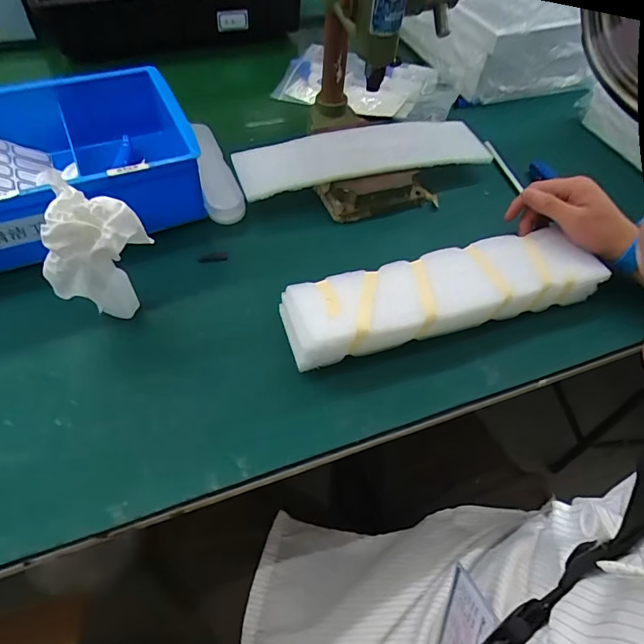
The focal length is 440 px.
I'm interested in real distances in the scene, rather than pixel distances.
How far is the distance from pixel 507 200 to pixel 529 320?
19.2cm

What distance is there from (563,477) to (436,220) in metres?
0.884

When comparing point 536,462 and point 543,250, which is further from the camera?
point 536,462

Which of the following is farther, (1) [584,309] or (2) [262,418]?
(1) [584,309]

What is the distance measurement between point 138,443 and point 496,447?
429 millimetres

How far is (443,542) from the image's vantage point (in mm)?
480

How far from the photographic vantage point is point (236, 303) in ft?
1.489

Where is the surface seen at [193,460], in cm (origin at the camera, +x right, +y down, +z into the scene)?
(-10.5, 11.2, 36.1)

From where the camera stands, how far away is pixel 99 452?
359mm

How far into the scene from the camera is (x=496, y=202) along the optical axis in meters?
0.570

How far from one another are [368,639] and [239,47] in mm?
824

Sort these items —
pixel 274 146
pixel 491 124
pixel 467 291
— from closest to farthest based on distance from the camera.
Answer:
pixel 467 291, pixel 274 146, pixel 491 124

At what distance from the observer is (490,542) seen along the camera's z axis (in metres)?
0.469

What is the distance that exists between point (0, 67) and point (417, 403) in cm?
78.4

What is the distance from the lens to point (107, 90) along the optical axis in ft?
1.636

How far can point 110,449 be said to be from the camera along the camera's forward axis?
362mm

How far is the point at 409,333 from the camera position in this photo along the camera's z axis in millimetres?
409

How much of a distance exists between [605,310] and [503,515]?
25.6cm

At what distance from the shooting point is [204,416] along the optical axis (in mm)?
387

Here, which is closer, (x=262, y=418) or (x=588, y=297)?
(x=262, y=418)

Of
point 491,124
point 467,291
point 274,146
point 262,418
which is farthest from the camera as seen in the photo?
point 491,124

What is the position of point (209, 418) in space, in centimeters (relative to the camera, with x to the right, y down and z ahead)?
(-9.8, 8.4, 38.7)

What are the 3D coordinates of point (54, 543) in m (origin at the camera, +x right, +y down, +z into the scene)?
(-0.191, 0.159, 0.317)
